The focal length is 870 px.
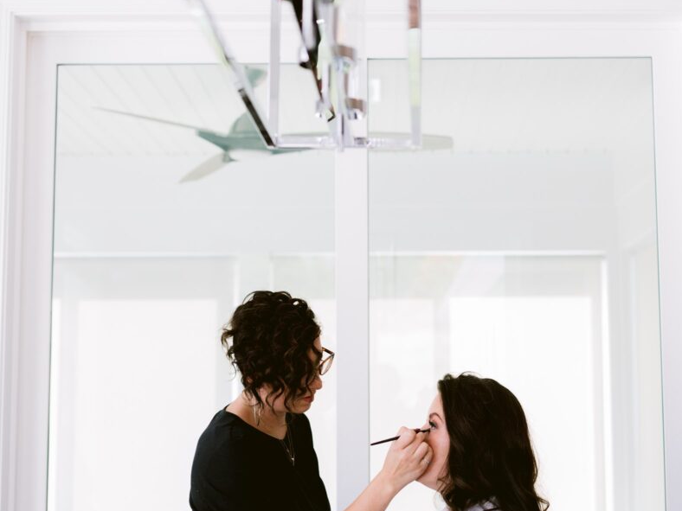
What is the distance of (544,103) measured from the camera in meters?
2.17

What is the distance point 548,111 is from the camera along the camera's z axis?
2172mm

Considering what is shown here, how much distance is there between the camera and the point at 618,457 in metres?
2.08

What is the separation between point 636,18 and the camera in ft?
7.04

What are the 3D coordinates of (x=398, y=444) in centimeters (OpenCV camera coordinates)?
(11, 37, 167)

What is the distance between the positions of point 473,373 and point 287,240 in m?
0.56

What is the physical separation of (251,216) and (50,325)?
22.3 inches

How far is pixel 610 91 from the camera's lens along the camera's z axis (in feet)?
7.18

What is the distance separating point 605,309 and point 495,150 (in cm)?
48

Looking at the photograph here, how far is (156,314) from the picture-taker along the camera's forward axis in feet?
7.06

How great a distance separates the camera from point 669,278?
83.6 inches

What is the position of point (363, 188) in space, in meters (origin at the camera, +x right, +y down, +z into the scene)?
(0.06, -0.17, 2.15)

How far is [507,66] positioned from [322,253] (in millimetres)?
668

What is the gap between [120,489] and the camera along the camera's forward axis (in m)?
2.12

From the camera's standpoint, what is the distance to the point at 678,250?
2126mm

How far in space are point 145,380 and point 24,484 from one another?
382 mm

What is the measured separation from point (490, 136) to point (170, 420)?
1061mm

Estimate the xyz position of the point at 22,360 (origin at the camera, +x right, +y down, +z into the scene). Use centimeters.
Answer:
(-78, 26, 215)
